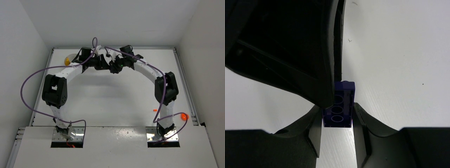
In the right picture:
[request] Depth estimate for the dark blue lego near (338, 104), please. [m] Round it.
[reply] 0.13m
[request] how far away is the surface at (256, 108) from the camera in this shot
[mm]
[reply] 286mm
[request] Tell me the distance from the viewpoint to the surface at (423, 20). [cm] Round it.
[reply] 29cm
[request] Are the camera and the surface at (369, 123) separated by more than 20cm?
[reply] no
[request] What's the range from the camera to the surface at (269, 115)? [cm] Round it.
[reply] 29cm
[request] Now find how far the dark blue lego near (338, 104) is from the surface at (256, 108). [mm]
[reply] 236mm
